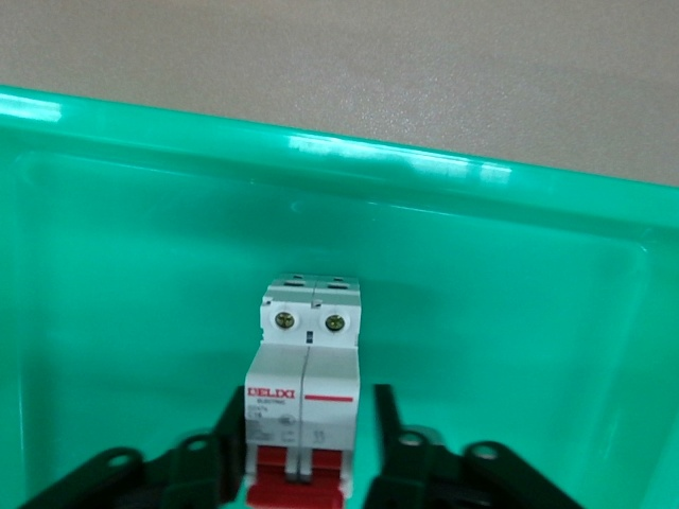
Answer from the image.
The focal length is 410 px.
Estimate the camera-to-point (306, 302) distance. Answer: Roughly 152 millimetres.
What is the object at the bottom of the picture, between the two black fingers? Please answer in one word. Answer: Breaker
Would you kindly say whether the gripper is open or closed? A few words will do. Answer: The gripper is open.
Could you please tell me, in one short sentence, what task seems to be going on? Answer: A gripper seems to be picking up or placing a circuit breaker in a green bin.
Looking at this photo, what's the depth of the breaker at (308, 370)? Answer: Roughly 139 millimetres.
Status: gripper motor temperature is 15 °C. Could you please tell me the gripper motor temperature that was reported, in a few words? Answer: It is 15 °C.
